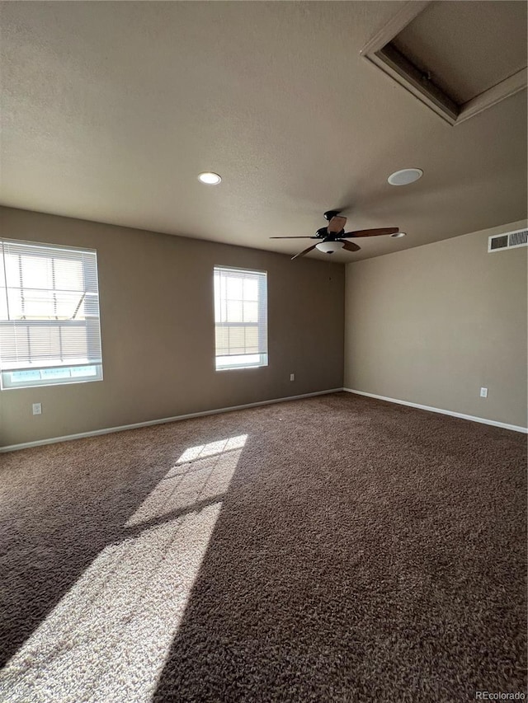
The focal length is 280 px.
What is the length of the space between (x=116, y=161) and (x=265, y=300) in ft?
9.40

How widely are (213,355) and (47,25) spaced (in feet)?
11.0

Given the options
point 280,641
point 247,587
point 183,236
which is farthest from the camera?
point 183,236

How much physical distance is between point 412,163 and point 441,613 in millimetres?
2830

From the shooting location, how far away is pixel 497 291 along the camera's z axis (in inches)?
140

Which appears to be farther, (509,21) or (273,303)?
(273,303)

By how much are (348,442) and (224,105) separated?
3.14 meters

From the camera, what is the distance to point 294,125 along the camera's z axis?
1757mm

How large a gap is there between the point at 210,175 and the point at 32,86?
115 centimetres

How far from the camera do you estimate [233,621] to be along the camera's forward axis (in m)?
1.25

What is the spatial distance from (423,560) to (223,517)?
1.24m

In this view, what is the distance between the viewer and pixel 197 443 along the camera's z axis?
3.15 m

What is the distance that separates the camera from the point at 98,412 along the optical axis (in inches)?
135

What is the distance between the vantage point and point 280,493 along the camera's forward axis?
87.2 inches

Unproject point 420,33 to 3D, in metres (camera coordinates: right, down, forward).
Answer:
(0.70, -1.43, 1.25)

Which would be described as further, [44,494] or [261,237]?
[261,237]

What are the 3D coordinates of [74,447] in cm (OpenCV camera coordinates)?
(-211, 107, 309)

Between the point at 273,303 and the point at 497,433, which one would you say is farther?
the point at 273,303

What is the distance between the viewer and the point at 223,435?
133 inches

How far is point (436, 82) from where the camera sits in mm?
1513

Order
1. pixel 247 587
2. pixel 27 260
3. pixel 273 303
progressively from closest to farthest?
pixel 247 587
pixel 27 260
pixel 273 303

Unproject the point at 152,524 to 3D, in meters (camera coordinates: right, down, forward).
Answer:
(-0.76, 1.17, 1.87)

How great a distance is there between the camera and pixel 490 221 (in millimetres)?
3350
